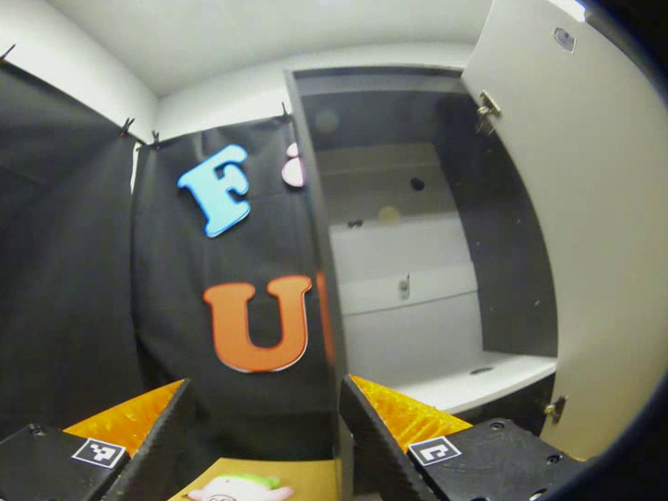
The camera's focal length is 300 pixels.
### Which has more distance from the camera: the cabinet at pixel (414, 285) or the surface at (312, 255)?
The surface at (312, 255)

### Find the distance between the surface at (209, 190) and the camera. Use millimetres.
866 millimetres

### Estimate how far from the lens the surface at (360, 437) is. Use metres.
0.107 metres

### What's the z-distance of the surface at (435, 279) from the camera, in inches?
22.8 inches

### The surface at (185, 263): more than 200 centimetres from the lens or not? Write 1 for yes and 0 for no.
0

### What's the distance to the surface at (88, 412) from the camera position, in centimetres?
42.1 centimetres

